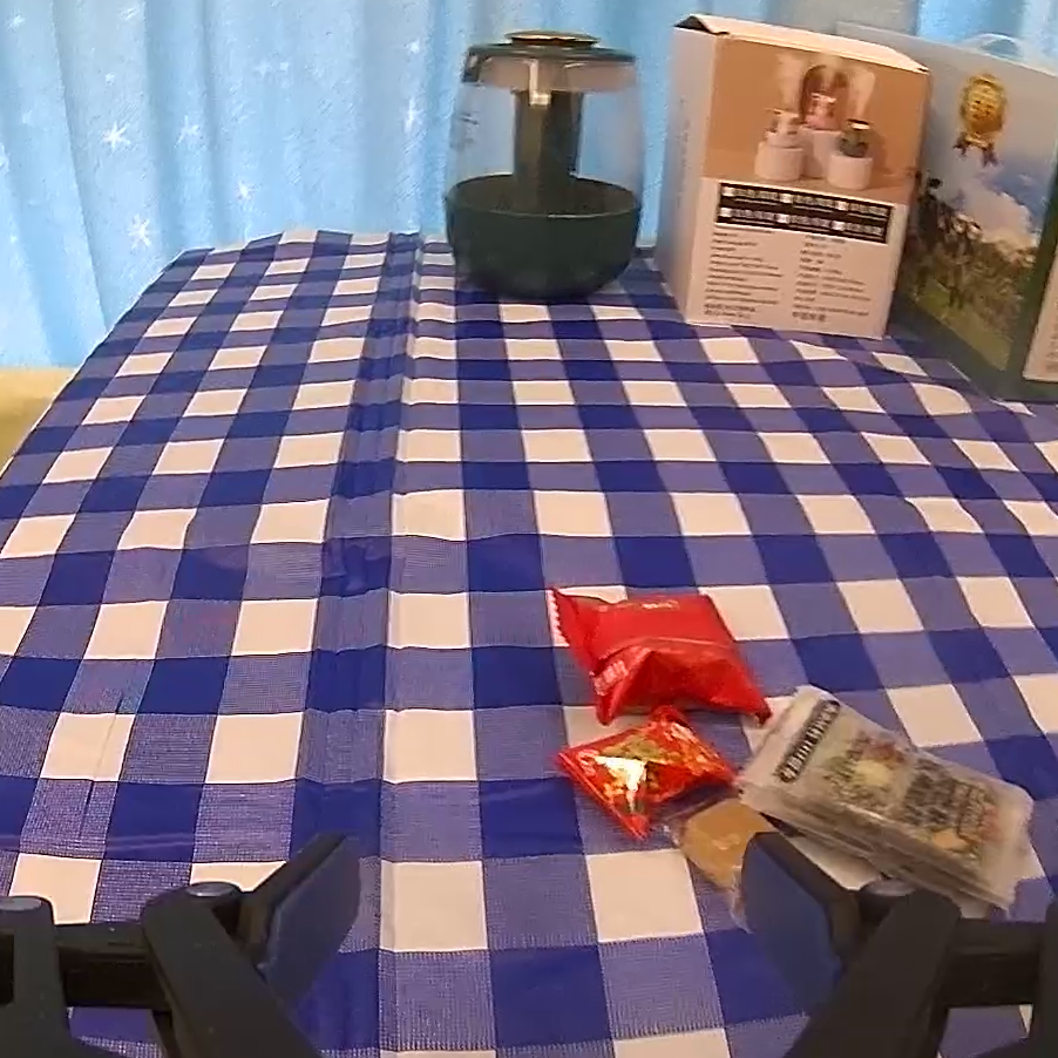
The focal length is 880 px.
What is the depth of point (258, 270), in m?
0.558
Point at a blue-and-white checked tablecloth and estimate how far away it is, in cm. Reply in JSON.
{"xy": [577, 455], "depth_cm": 38.0}
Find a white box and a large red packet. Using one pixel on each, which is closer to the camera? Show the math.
White box: at (789, 180), depth ≈ 45.0 cm
Large red packet: at (658, 653), depth ≈ 25.7 cm
Compare the depths: 25.7 < 45.0
Closer: large red packet
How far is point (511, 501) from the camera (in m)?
0.349
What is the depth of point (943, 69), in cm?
42.9
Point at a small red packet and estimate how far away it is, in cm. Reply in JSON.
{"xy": [643, 766], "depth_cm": 23.9}
